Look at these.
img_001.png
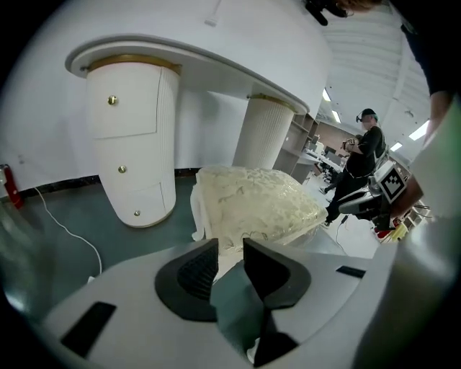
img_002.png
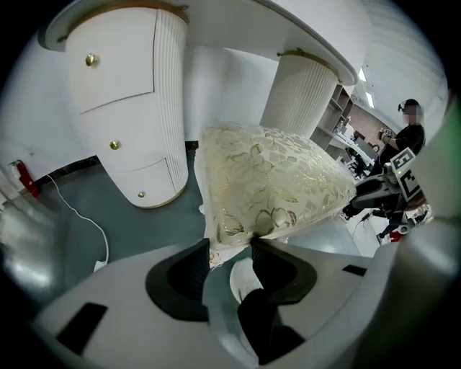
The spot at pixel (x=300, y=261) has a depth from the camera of 5.2 cm.
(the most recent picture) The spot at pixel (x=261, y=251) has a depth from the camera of 7.9 cm.
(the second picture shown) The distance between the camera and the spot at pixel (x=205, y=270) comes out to 8.4 cm.
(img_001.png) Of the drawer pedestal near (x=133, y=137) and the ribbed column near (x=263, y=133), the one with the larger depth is the ribbed column.
